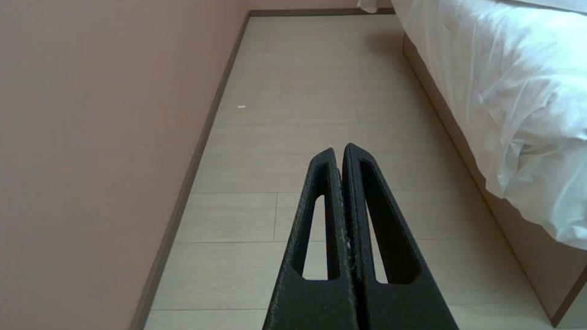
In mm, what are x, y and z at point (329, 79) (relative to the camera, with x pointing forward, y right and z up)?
(1815, 166, 391)

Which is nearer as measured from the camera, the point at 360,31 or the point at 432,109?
the point at 432,109

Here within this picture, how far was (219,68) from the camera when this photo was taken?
1652mm

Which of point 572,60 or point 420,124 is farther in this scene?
point 420,124

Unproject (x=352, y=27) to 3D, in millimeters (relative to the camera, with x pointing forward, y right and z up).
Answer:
(2365, 354, 816)

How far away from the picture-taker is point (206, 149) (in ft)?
4.560

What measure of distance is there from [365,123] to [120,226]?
3.241 ft

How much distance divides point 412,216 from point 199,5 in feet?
3.283

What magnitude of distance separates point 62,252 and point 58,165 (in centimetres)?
13.1

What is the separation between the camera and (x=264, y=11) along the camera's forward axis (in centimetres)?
261.8

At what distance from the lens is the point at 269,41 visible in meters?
2.227

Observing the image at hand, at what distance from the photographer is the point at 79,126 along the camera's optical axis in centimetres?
65.4

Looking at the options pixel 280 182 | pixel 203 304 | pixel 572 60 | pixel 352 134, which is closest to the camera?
pixel 572 60

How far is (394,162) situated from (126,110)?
32.76 inches

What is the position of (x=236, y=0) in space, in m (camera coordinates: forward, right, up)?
(2.079, -0.295, 0.852)

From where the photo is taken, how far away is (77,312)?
625mm

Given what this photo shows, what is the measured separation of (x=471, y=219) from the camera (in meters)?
1.077

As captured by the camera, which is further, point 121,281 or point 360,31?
point 360,31

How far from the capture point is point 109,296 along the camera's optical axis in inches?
28.61

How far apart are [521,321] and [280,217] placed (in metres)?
0.626

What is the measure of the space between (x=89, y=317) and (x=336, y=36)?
1.953 metres

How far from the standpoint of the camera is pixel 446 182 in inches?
47.44

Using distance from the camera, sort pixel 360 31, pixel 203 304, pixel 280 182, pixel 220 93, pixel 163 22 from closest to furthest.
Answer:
1. pixel 203 304
2. pixel 163 22
3. pixel 280 182
4. pixel 220 93
5. pixel 360 31
